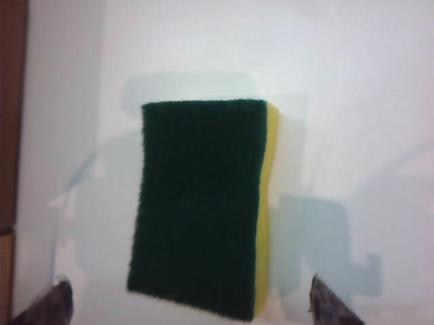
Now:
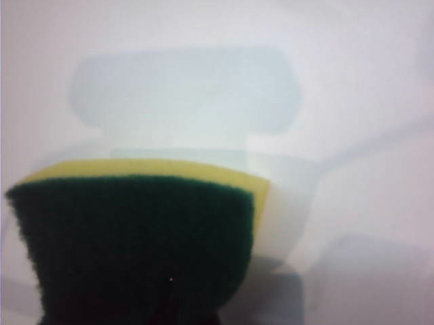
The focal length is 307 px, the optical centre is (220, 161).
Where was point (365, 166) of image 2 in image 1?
[353, 101]
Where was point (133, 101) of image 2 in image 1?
[216, 66]
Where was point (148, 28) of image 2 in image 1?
[227, 22]
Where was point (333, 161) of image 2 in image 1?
[335, 99]
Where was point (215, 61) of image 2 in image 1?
[269, 43]
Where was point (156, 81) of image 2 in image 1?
[231, 54]
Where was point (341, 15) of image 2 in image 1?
[344, 18]
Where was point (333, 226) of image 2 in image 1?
[333, 135]
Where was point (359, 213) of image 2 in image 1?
[348, 127]
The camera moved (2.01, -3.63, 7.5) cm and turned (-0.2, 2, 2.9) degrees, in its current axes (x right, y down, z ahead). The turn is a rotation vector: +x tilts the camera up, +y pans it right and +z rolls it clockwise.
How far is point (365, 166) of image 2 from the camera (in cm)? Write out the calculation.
In image 1: (353, 101)
Lens distortion: small
Corrected for the turn = (353, 101) rotated by (0.2, -2, -2.9) degrees = (337, 94)
Parallax in y = 94 - 166 = -72 px
Pixels from centre = 94 - 161 = -67 px
Depth = (focal length * move down - pixels from centre * move ahead) / parallax = (307 * (-3.63) - (-67) * 7.5) / (-72) = (-1114.41 - (-502.5)) / (-72) = -611.91 / (-72) = 8.5 cm
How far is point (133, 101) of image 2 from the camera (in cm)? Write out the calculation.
In image 1: (216, 66)
Lens distortion: small
Corrected for the turn = (216, 66) rotated by (0.2, -2, -2.9) degrees = (200, 65)
Parallax in x = 200 - 133 = 67 px
Pixels from centre = 200 - 220 = -20 px
Depth = (focal length * move right - pixels from centre * move ahead) / parallax = (307 * 2.01 - (-20) * 7.5) / 67 = (617.07 - (-150)) / 67 = 767.07 / 67 = 11.4 cm
